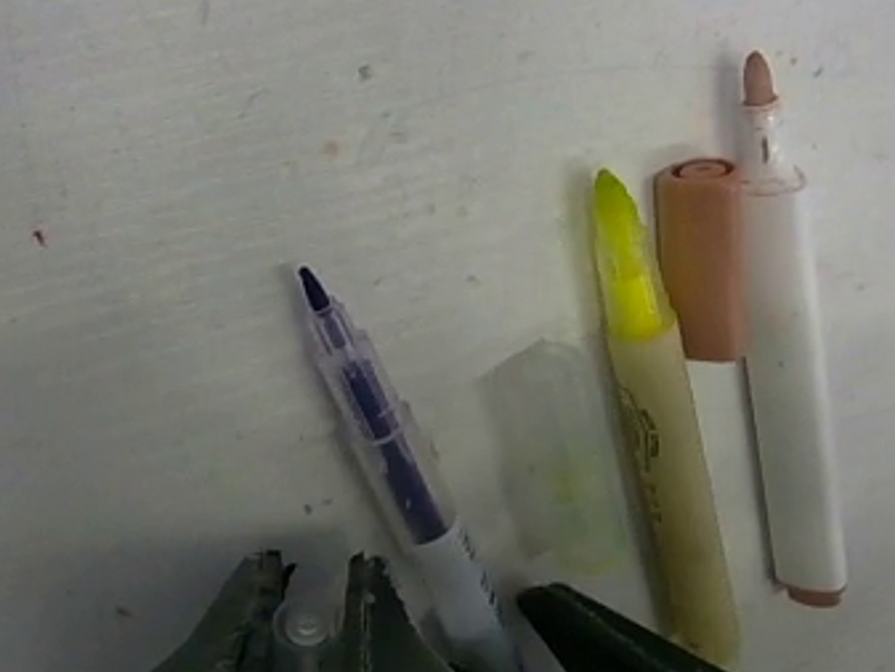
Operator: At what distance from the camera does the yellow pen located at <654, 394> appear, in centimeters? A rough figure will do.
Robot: about 16 cm
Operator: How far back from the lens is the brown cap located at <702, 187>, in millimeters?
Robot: about 151 mm
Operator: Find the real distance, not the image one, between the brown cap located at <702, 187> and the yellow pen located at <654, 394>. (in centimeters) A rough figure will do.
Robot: about 3 cm
